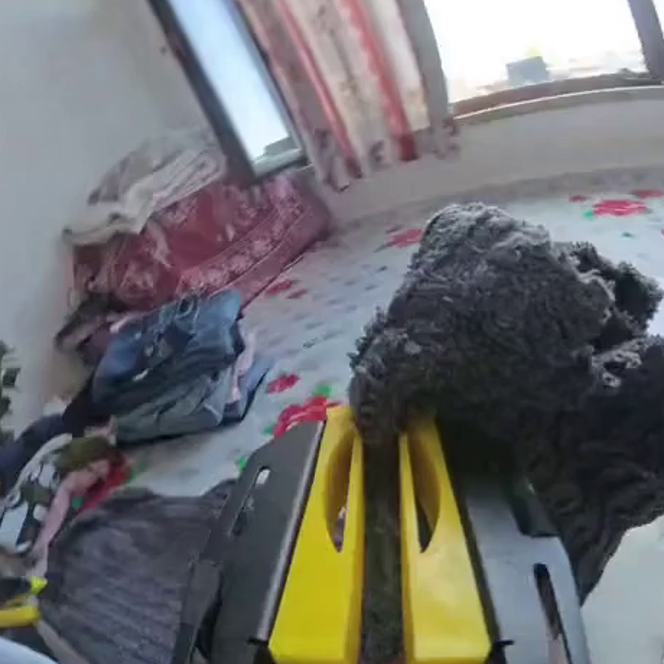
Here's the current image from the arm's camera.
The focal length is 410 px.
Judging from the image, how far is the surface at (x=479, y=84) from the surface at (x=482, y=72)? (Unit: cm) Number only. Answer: 5.6
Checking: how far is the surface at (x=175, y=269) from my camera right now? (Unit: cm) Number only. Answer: 144.3
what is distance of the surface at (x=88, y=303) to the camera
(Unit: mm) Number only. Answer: 1492
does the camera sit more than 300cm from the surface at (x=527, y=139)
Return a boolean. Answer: False
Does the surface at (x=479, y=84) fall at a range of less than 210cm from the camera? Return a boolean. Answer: True
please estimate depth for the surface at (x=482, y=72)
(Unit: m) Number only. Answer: 1.597
